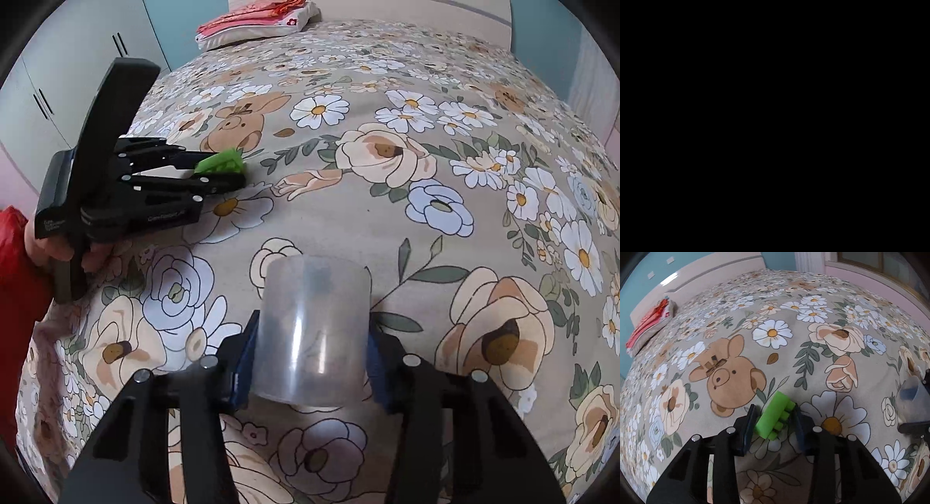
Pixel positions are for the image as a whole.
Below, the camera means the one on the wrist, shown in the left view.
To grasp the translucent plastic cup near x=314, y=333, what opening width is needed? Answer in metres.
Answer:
0.045 m
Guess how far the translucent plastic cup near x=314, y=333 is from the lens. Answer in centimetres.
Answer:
8.2 cm
